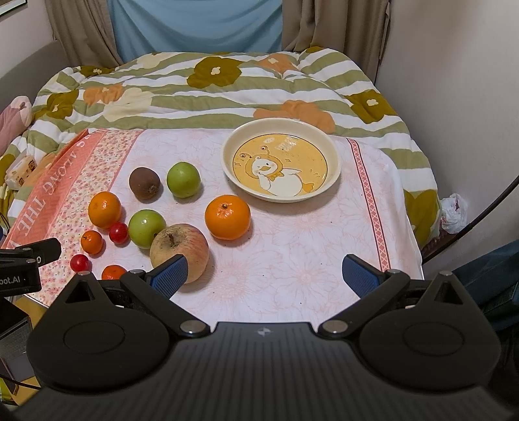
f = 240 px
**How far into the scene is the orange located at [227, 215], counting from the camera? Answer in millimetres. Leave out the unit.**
298

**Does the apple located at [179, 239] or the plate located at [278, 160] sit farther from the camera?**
plate

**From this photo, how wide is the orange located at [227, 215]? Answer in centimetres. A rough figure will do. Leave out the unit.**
6

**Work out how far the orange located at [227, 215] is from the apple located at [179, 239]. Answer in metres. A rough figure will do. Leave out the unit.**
0.07

